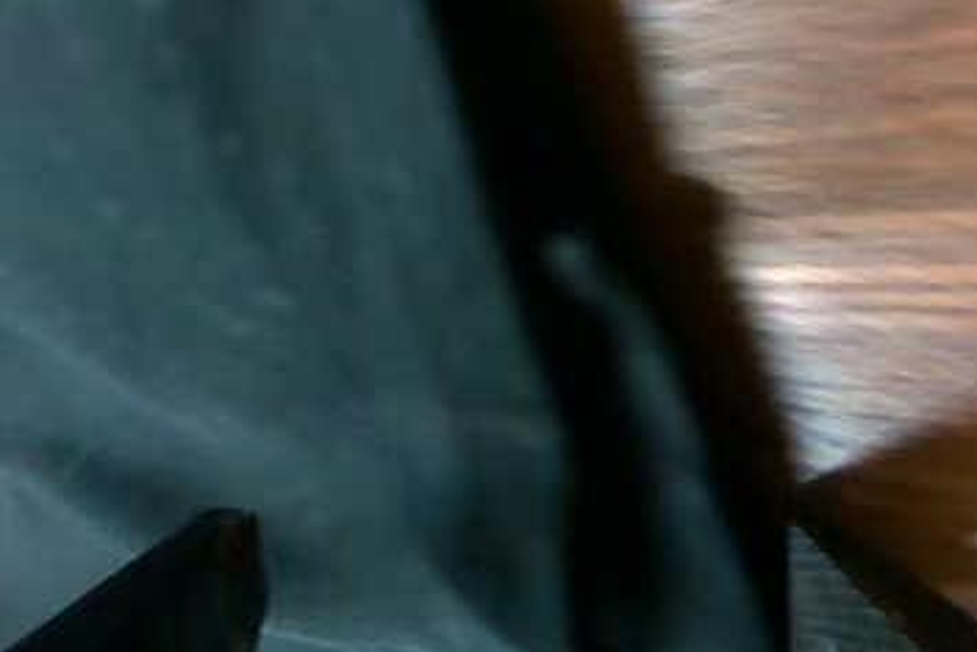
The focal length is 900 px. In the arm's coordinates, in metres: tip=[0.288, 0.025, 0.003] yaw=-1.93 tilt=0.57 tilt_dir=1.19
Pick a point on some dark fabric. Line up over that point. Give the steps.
Dark fabric: pixel (120, 273)
Spot straight below the gripper: (578, 489)
Gap right in the picture ≈ -0.084 m
Gap up in the picture ≈ 0.006 m
Picture right, in the arm's axes = (cos(yaw), sin(yaw)) = (cos(-1.93), sin(-1.93)) = (-0.352, -0.936)
Picture up, in the arm's axes = (-sin(yaw), cos(yaw)) = (0.936, -0.352)
Move = gap right × picture right + gap up × picture up = -0.084 × (-0.352, -0.936) + 0.006 × (0.936, -0.352) = (0.035, 0.077) m
Target = tip + move = (0.288, 0.025) + (0.035, 0.077) = (0.323, 0.102) m
Length of the move = √(0.035² + 0.077²) = 0.085 m
Lined up to begin with (within 0.02 m)? 0.085 ≥ 0.02, so no
